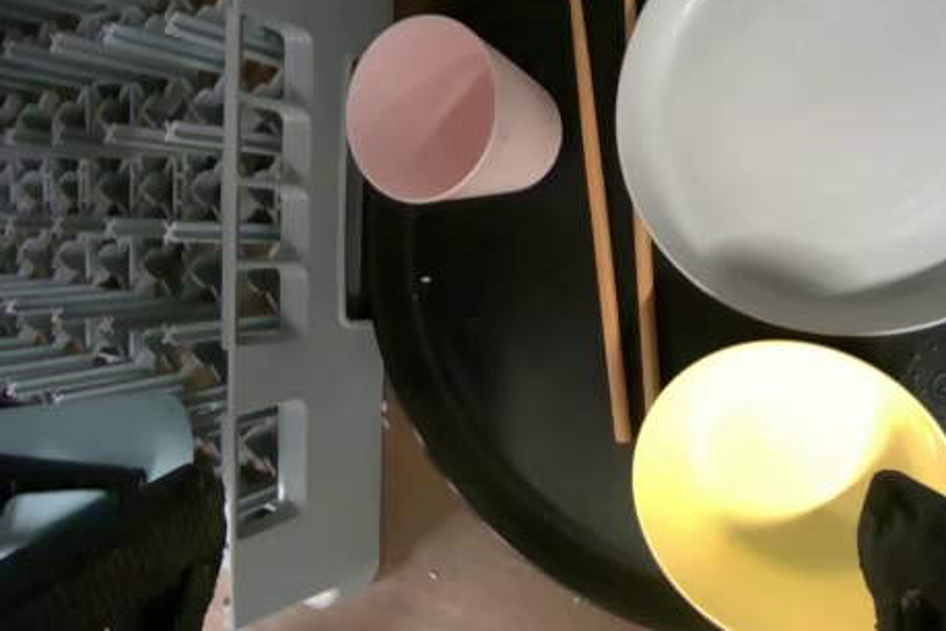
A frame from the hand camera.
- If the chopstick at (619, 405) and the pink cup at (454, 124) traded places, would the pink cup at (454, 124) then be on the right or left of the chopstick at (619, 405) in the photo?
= right
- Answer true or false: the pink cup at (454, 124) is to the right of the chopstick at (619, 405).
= false
